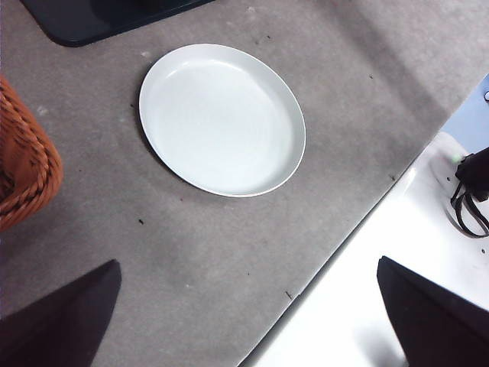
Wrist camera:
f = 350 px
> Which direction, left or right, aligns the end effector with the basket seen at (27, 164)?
left
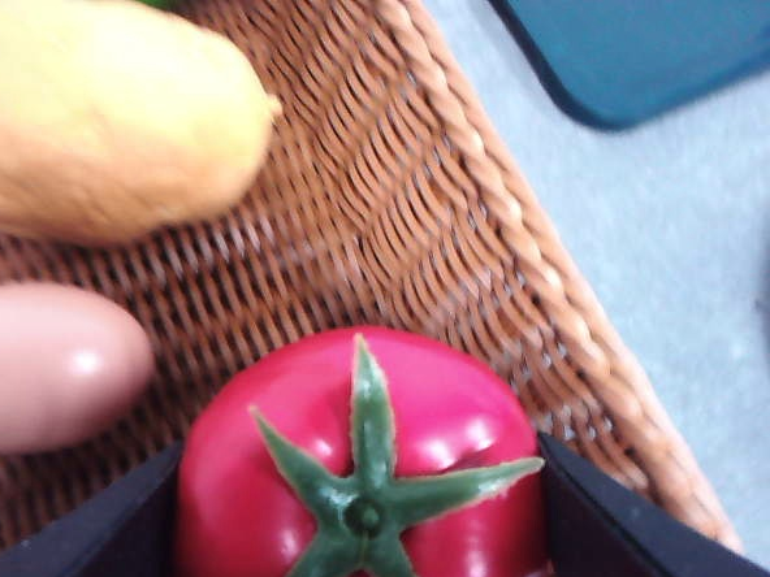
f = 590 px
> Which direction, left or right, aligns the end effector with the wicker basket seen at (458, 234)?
right
